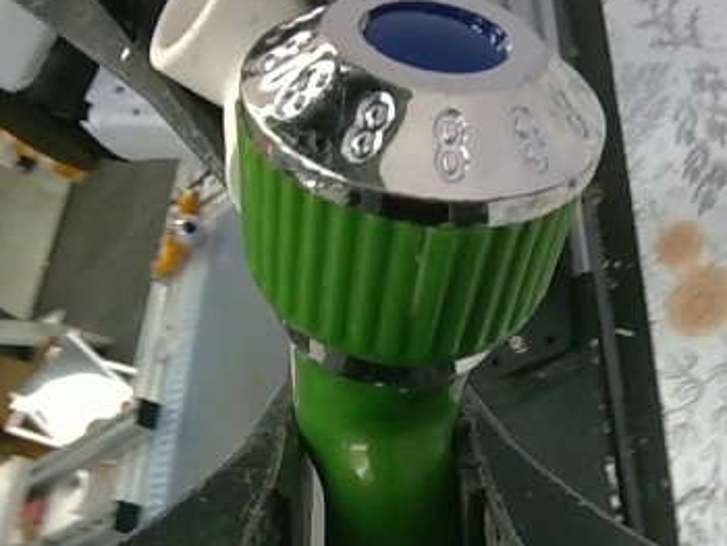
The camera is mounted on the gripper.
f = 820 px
foreground pick, the spot at (x=106, y=320) vs the spot at (x=325, y=297): spot at (x=325, y=297)
the spot at (x=100, y=331) vs the spot at (x=127, y=9) farther: spot at (x=100, y=331)
distance camera to the spot at (x=449, y=353) (cm): 9.5
the spot at (x=715, y=125) vs the spot at (x=219, y=279) closest: spot at (x=715, y=125)
the spot at (x=715, y=125) distance from the spot at (x=219, y=279) (cm): 54.8
